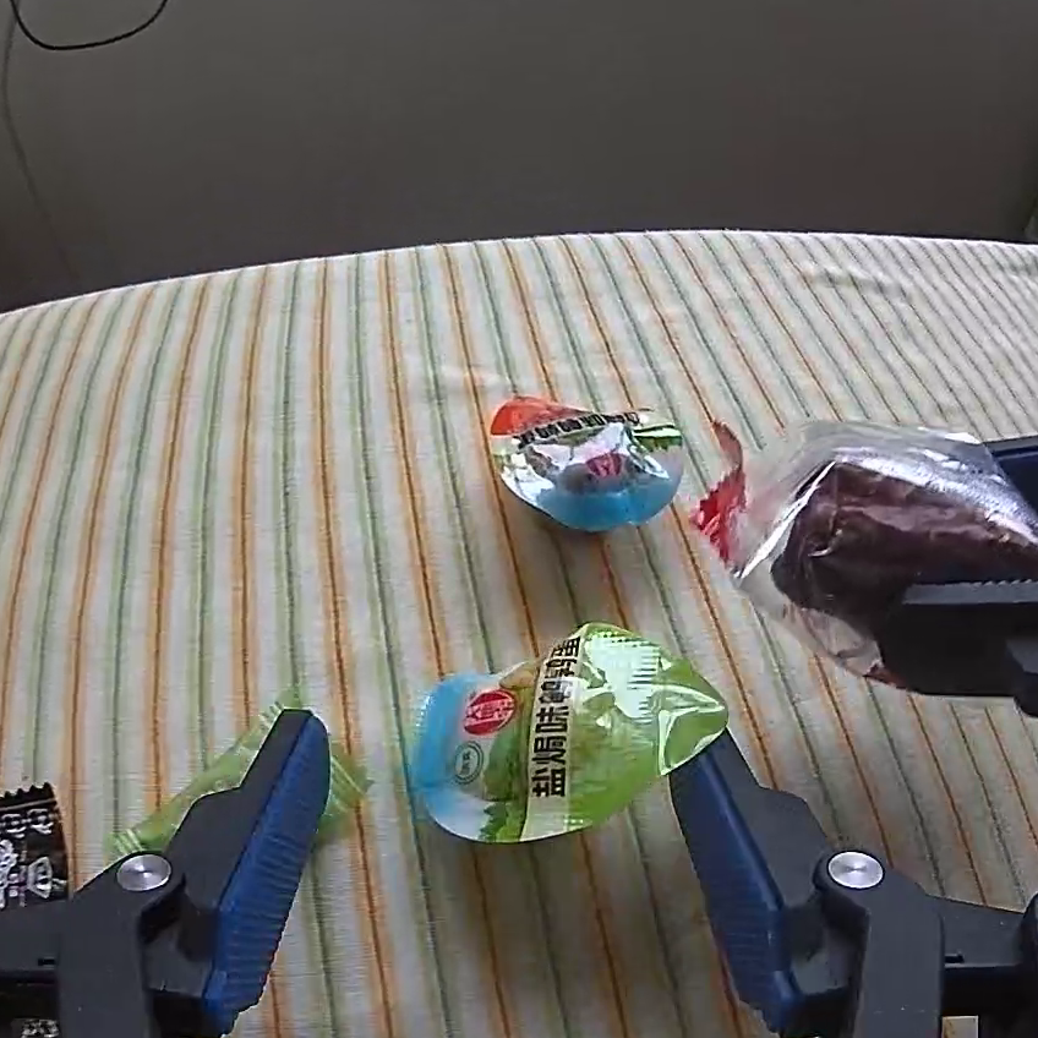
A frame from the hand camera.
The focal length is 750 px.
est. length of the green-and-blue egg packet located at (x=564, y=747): 5 centimetres
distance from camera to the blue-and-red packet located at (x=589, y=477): 15 centimetres
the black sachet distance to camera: 11 centimetres
